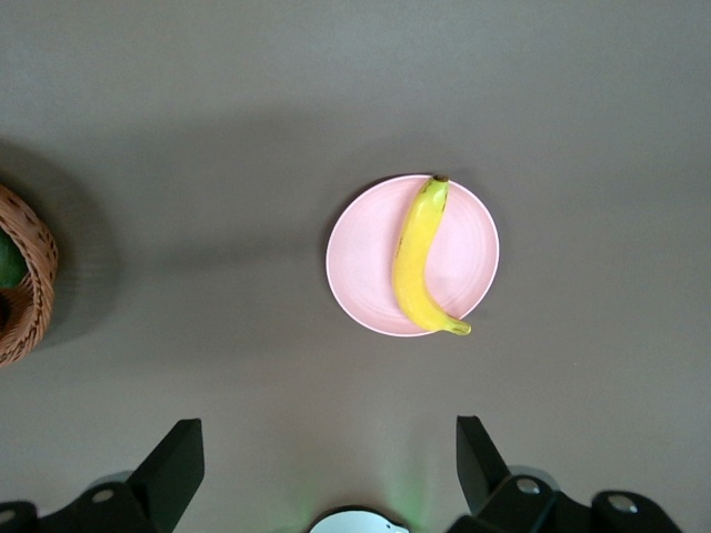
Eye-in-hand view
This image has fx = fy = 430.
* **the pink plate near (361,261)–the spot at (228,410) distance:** 28.5 cm
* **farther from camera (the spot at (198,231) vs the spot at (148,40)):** The spot at (198,231)
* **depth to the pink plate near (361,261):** 50.2 cm
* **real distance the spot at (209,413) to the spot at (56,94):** 41.7 cm
